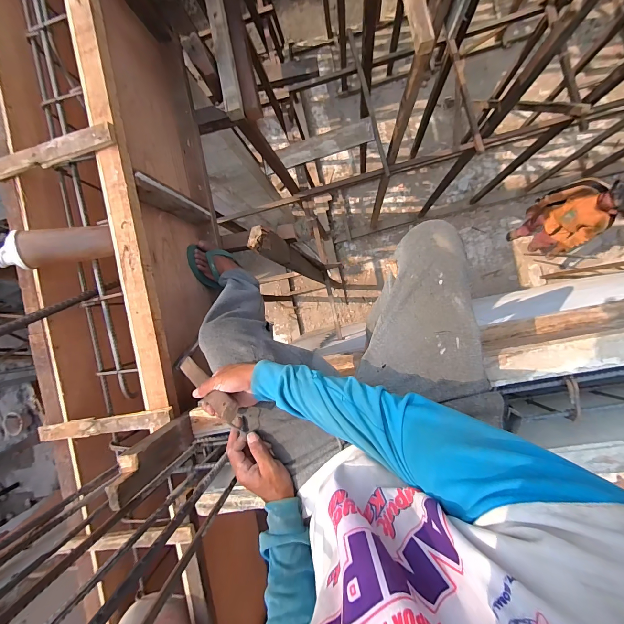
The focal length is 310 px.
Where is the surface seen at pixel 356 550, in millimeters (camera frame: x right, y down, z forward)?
(38, 206, 267)

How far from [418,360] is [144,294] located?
1.876 feet

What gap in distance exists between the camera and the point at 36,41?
2.462 ft

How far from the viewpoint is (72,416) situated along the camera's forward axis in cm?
74.0

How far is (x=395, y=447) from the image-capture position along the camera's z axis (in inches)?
14.11

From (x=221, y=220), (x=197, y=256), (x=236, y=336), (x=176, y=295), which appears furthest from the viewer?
(x=221, y=220)

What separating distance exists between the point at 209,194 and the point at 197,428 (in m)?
0.73

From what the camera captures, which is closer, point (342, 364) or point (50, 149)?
point (50, 149)

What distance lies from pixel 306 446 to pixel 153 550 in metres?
0.24

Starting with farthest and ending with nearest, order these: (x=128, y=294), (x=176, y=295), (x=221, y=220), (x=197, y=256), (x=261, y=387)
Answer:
(x=221, y=220), (x=197, y=256), (x=176, y=295), (x=128, y=294), (x=261, y=387)

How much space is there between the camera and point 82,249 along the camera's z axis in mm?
732

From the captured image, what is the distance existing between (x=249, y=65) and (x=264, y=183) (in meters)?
1.61

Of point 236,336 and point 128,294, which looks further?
point 128,294

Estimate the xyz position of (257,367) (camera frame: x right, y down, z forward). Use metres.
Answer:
(-0.088, 0.090, 0.503)

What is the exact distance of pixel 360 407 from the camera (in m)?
0.40

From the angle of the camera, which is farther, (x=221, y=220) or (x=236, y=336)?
(x=221, y=220)

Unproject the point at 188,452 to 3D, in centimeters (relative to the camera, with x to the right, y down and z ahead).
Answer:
(-26.7, 30.3, 66.7)

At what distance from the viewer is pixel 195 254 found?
0.96 m

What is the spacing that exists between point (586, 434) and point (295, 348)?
576 mm

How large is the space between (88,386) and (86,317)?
6.86 inches

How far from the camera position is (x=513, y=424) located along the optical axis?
50.3 centimetres

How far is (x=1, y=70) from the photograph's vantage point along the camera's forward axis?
0.72 m

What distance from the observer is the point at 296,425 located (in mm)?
518
